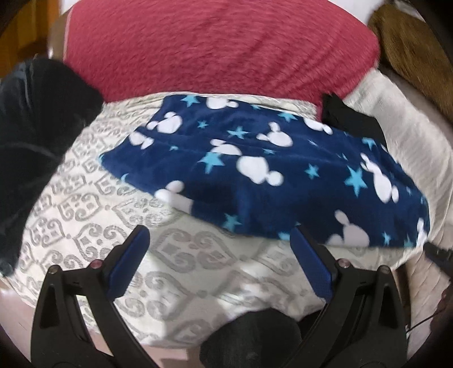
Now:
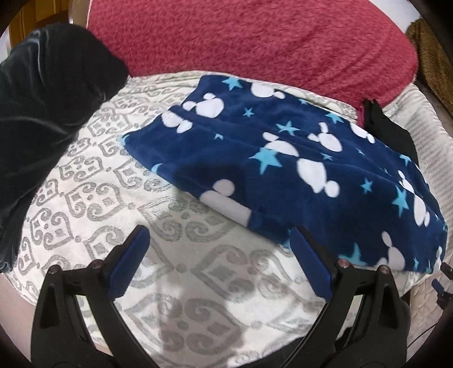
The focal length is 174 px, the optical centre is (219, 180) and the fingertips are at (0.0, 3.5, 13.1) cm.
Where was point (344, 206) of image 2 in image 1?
[289, 191]
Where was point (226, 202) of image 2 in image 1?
[175, 197]
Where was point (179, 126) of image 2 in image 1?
[143, 143]
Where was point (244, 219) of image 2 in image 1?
[189, 209]
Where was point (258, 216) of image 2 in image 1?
[202, 206]
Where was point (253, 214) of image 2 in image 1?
[198, 204]
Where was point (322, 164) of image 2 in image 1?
[263, 158]
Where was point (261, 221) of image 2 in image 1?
[205, 209]
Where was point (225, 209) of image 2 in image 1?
[174, 203]
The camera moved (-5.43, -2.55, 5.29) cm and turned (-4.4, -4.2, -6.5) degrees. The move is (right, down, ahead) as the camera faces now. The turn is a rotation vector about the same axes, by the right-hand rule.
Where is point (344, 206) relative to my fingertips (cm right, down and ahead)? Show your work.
Match in image 1: (289, 191)
Lens distortion: too large to triangulate
Depth ~ 20.1 cm
Right of the camera ~ 18.1 cm
Down from the camera ~ 3.8 cm
Offset = (right, down, depth) - fingertips = (18.1, 3.8, 20.1) - (0.0, 3.5, 13.1) = (18.1, 0.3, 7.0) cm
Between the fingers? no
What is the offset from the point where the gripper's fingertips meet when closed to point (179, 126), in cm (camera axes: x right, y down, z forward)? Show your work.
Match in image 1: (143, 143)
Lens distortion: too large to triangulate
Depth ~ 27.2 cm
Right of the camera ~ -6.7 cm
Down from the camera ~ -8.9 cm
Offset = (right, down, depth) - fingertips = (-6.7, -8.9, 27.2) - (0.0, 3.5, 13.1) = (-6.7, -12.4, 14.1) cm
Between the fingers? no
